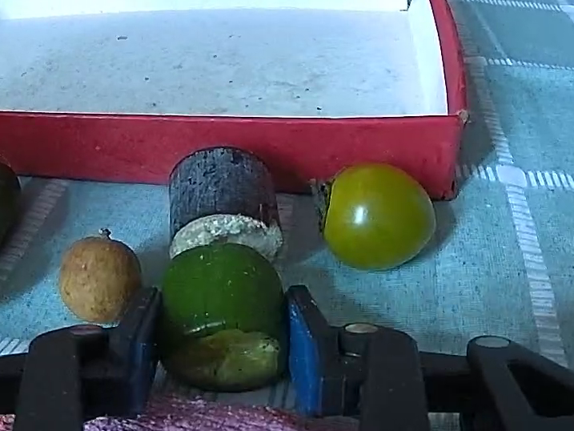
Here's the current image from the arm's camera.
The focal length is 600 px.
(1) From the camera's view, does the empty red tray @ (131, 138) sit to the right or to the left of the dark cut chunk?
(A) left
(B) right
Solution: (A)
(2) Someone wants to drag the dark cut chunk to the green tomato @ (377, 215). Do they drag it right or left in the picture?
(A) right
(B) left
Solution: (A)
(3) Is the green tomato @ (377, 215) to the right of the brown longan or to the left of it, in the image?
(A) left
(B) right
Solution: (B)
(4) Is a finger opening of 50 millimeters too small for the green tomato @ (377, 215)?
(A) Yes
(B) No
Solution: (B)
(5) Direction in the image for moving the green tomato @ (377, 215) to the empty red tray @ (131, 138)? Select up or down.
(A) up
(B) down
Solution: (A)
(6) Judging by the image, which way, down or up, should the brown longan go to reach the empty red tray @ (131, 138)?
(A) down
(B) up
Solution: (B)
